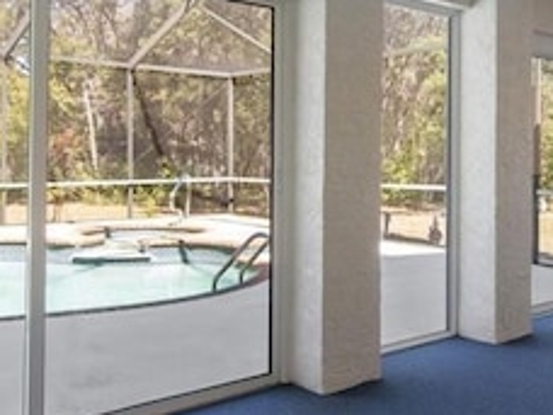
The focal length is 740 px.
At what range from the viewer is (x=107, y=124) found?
4.30 meters

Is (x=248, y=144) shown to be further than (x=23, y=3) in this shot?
Yes

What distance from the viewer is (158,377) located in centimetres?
423

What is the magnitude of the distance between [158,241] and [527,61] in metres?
2.93

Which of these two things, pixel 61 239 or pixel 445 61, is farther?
pixel 445 61

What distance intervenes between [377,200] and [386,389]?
40.7 inches

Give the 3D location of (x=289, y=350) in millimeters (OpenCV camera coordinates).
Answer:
(98, 787, 4180)

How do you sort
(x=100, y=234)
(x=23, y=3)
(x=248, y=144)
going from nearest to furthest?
(x=23, y=3), (x=248, y=144), (x=100, y=234)

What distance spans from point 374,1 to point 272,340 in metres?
1.97

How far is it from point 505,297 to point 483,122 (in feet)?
3.90

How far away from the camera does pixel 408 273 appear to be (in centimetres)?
564

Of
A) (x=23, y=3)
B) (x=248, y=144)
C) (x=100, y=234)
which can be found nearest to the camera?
(x=23, y=3)

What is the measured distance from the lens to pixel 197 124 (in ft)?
14.8

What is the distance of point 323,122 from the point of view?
3.90 metres

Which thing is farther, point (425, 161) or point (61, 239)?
point (425, 161)

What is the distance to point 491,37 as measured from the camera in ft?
15.4

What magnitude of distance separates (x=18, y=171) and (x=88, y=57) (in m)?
0.72

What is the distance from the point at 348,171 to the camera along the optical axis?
400 centimetres

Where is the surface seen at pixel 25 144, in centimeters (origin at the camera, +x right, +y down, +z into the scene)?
(-109, -29, 348)

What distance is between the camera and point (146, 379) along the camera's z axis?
421cm

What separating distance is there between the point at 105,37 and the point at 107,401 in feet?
6.17

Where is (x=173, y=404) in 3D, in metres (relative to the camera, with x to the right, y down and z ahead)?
(-0.48, 0.96, 3.81)

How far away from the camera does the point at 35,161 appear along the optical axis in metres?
3.39
